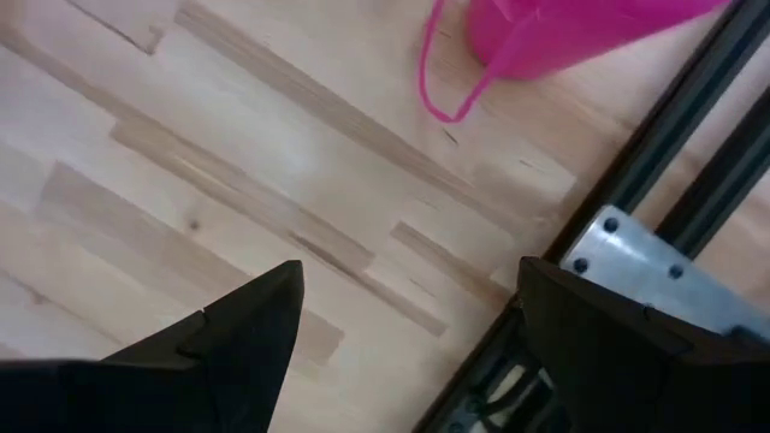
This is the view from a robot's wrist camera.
Relative to my fingers, the pink bottle is on my right.
The axial distance from the jaws to the pink bottle is 2.5 inches.
